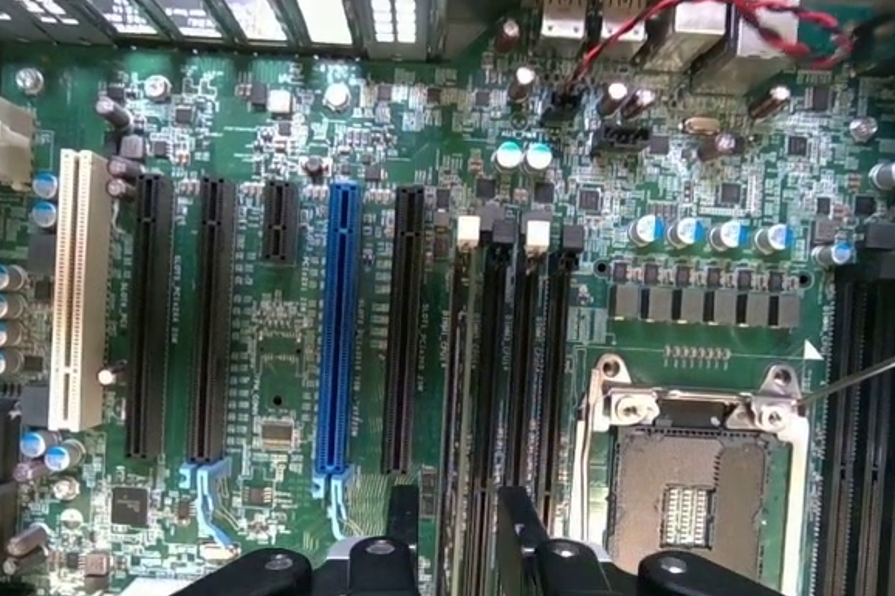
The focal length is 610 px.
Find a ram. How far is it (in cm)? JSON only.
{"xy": [463, 420], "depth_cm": 19.7}
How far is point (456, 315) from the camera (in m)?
0.197
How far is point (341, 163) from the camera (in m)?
0.198
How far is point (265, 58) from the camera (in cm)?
19.7
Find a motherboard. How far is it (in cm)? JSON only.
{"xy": [276, 403], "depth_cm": 19.9}
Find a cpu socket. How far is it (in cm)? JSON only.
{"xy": [685, 496], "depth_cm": 19.7}
